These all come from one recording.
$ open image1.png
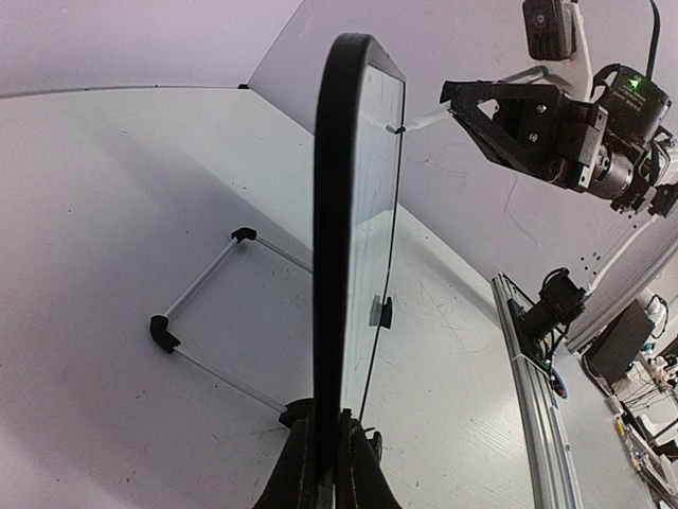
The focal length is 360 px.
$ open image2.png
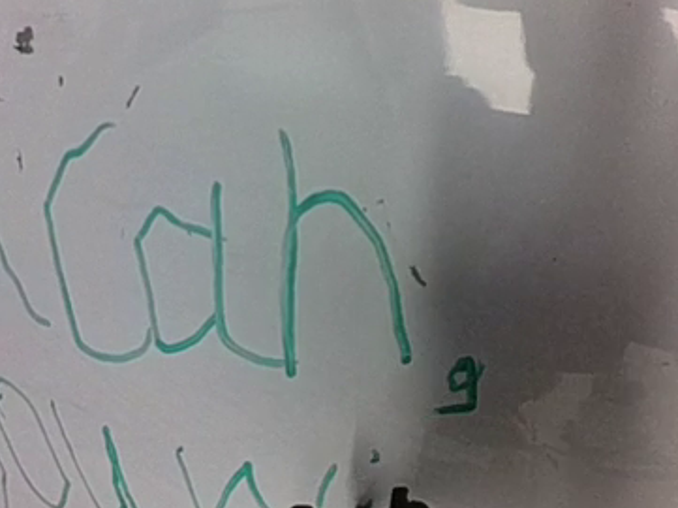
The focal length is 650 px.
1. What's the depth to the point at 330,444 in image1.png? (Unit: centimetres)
7.7 centimeters
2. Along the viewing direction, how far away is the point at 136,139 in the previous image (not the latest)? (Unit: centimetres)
34.6 centimeters
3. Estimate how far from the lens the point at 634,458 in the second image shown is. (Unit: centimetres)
10.9 centimeters
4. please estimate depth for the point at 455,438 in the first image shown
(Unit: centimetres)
29.8 centimeters
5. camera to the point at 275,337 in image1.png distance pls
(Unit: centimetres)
27.0 centimeters
